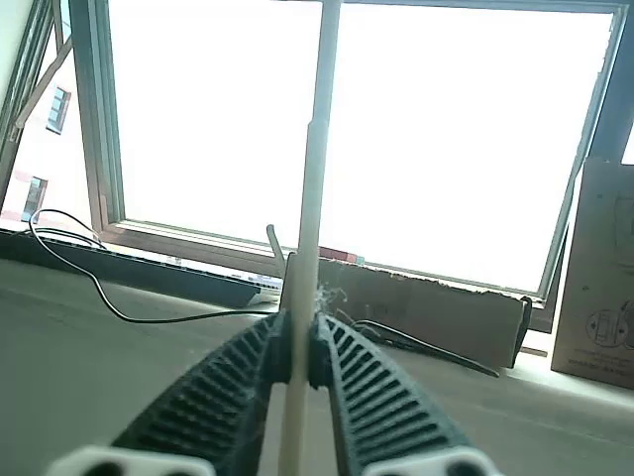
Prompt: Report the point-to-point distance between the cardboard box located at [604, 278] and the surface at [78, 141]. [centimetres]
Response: approximately 82.5 cm

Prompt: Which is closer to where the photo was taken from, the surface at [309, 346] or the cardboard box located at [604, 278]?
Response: the surface at [309, 346]

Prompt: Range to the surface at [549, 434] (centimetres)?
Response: approximately 31.4 cm

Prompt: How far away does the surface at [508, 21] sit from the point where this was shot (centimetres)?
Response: approximately 59.4 cm

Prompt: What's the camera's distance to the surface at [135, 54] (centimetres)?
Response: approximately 76.0 cm

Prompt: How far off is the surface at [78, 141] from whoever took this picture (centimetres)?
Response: approximately 80.0 cm

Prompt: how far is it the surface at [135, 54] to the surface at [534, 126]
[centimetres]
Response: approximately 65.0 cm

